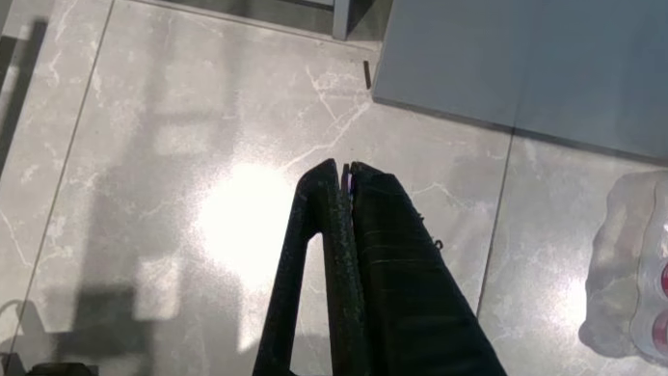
(1) Estimate, in the real 3D scene, the distance from the spot at (19, 157) to the tiled floor at (179, 147).
Solution: 23.2 cm.
(2) i need the depth for the spot at (183, 40)
Solution: 88.6 cm.
